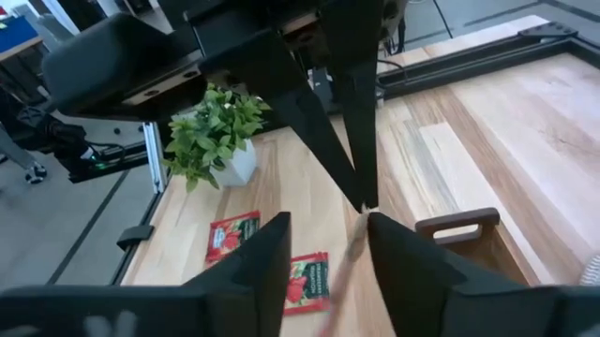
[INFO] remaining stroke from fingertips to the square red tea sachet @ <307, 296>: 16 cm.
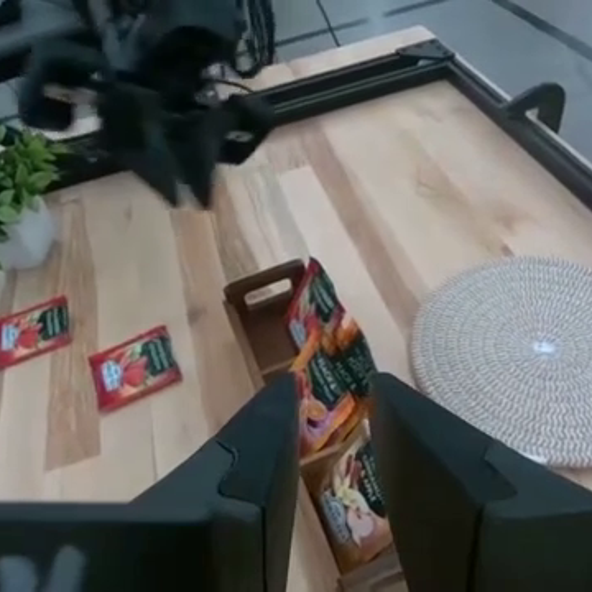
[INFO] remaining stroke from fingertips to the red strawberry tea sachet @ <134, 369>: 32 cm.
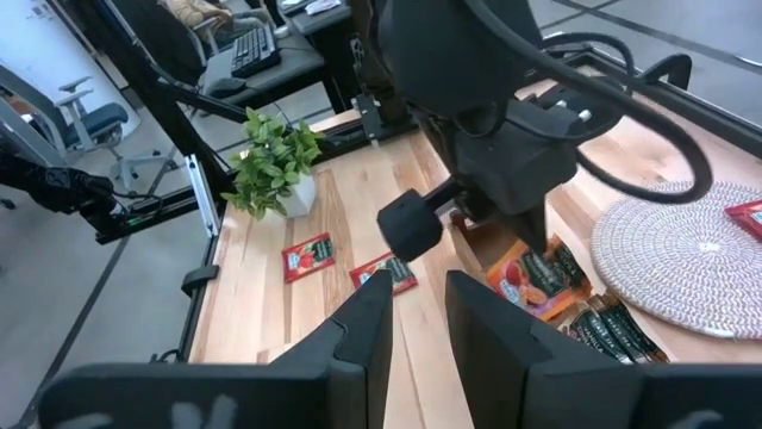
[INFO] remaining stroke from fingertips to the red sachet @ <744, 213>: 26 cm.
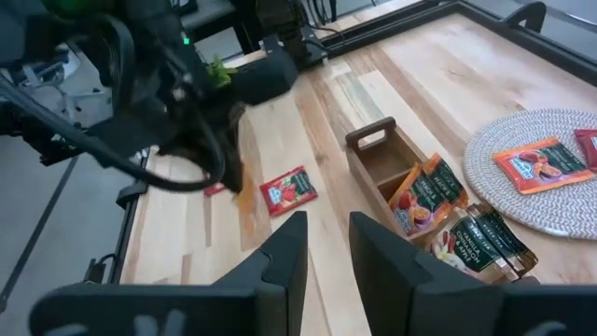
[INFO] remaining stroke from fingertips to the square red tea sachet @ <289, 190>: 31 cm.
